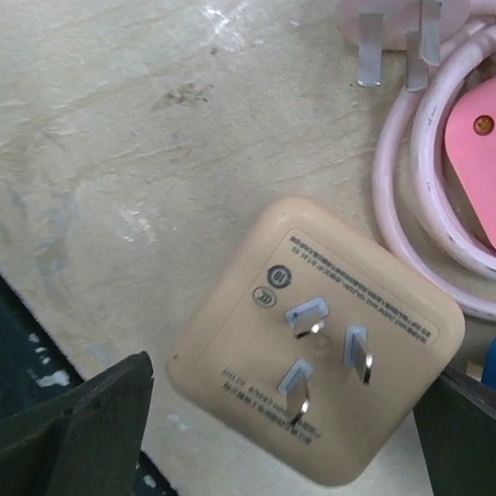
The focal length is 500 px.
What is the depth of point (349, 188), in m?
0.166
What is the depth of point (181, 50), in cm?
16.1
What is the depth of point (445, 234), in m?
0.155
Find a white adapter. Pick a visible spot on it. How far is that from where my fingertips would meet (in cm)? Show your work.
Where the fingertips would meet: pixel (280, 369), depth ≈ 14.8 cm
White adapter: pixel (319, 342), depth ≈ 11.4 cm
Ahead = object depth − fingertip depth = 11.4 − 14.8 = -3.4 cm
Right of the fingertips ≈ 0.9 cm
Down from the fingertips ≈ -1.2 cm
Distance = √(ahead² + right² + down²) = √((-3.4)² + 0.9² + (-1.2)²) = 3.7 cm
